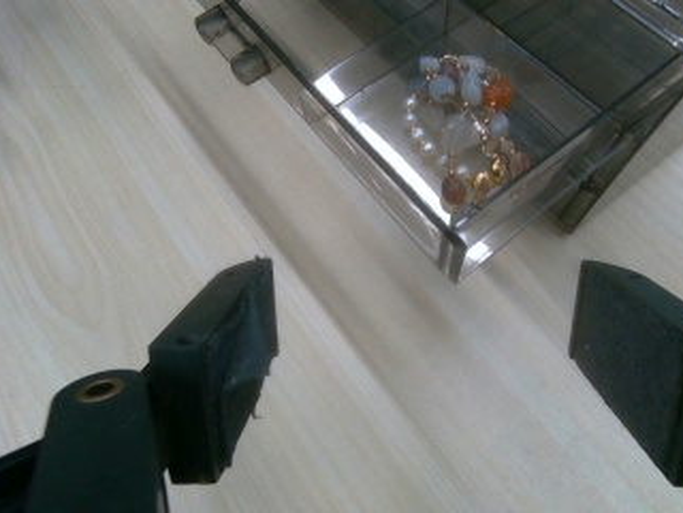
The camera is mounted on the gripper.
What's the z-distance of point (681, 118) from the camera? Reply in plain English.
About 16.0 cm from the camera.

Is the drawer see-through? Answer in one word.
Yes

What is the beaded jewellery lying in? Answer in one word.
Drawer

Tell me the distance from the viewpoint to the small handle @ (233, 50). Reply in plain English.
Looks like 16.9 cm.

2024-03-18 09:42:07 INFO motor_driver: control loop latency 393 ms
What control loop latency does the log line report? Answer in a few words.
393 ms

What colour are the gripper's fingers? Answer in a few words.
Black or very dark

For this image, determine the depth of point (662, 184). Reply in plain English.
Looks like 22.0 cm.

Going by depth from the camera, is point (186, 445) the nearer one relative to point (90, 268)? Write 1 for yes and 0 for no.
1

